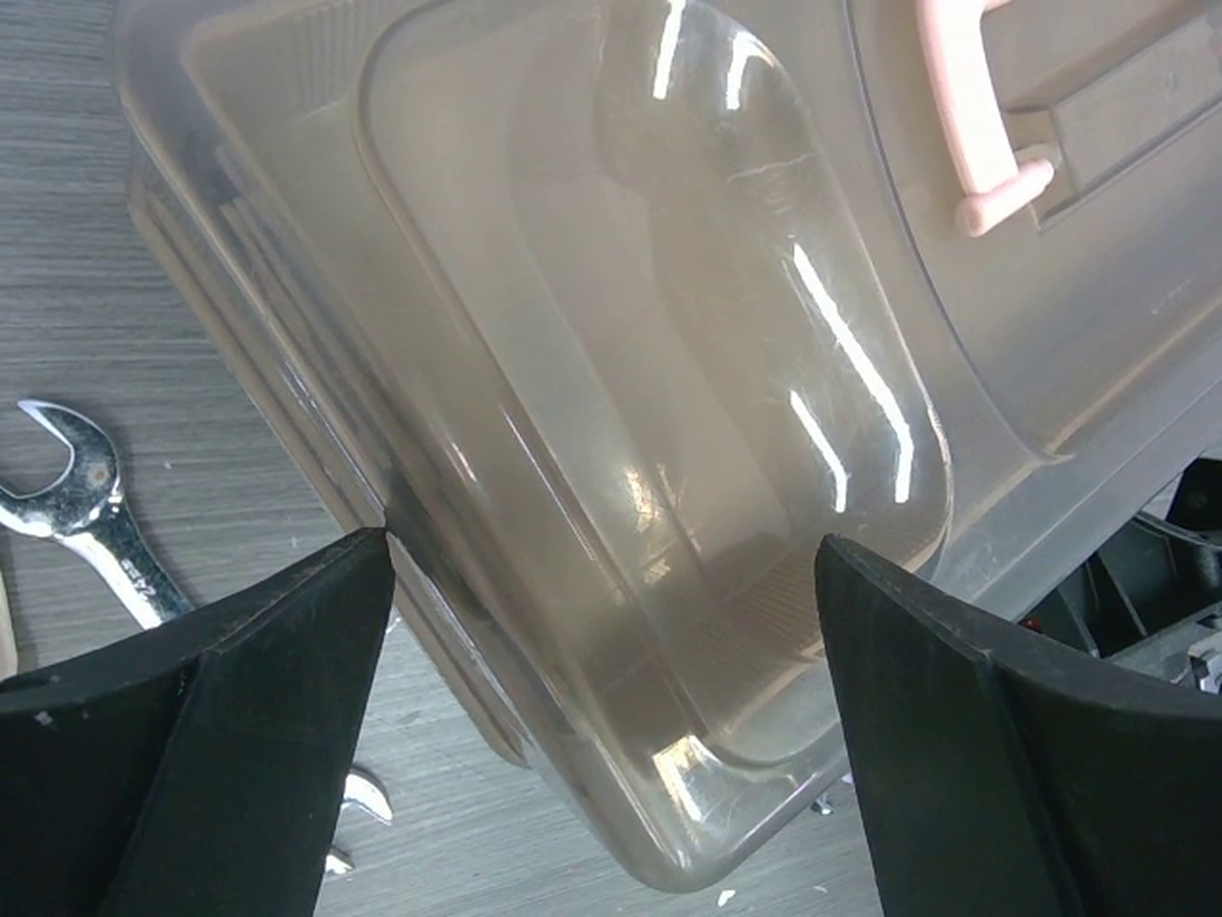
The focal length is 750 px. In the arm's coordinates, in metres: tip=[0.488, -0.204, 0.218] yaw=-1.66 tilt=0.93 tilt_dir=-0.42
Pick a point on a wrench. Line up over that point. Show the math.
Wrench: at (83, 514)
Where the gripper would land: (430, 490)
Gap right in the picture: about -0.129 m
Gap up in the picture: about -0.007 m
Picture right, in the arm's axes = (cos(yaw), sin(yaw)) = (cos(-1.66), sin(-1.66)) = (-0.089, -0.996)
Picture up, in the arm's axes = (-sin(yaw), cos(yaw)) = (0.996, -0.089)
Move = gap right * picture right + gap up * picture up = -0.129 * (-0.089, -0.996) + (-0.007) * (0.996, -0.089) = (0.005, 0.129) m
New position = tip + move = (0.488, -0.204) + (0.005, 0.129) = (0.493, -0.075) m
Distance to move = sqrt(0.005^2 + 0.129^2) = 0.129 m
Already lined up (within 0.02 m)? 0.129 >= 0.02, so no
